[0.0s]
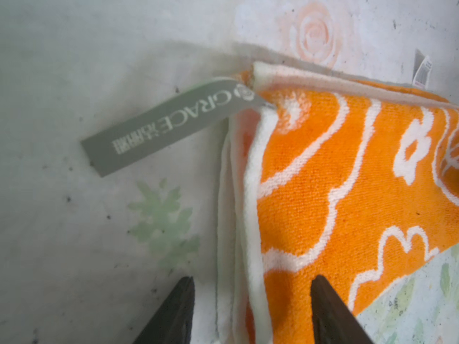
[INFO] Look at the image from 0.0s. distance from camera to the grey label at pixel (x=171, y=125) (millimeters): 77
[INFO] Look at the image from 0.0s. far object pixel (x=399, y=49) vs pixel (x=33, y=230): pixel (x=399, y=49)
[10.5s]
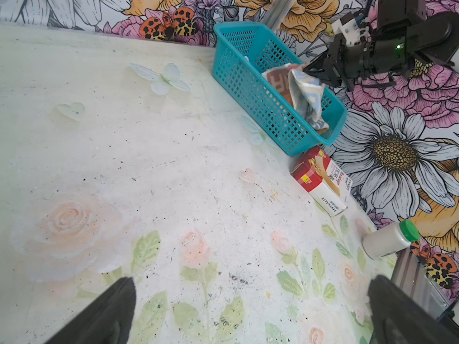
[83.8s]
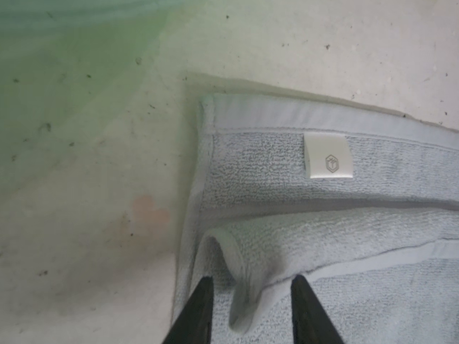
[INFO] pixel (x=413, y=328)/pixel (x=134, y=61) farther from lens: pixel (x=413, y=328)
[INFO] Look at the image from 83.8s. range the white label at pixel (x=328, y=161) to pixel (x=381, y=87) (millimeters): 69
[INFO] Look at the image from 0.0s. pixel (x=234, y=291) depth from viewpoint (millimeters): 106
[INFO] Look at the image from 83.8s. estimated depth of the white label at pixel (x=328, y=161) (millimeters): 131
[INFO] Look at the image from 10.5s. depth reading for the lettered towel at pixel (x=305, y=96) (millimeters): 502
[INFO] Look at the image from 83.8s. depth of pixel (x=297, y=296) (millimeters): 85
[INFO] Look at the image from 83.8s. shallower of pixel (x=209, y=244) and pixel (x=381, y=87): pixel (x=209, y=244)
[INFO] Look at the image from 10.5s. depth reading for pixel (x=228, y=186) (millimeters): 436
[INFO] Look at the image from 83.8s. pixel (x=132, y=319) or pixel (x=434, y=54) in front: pixel (x=132, y=319)
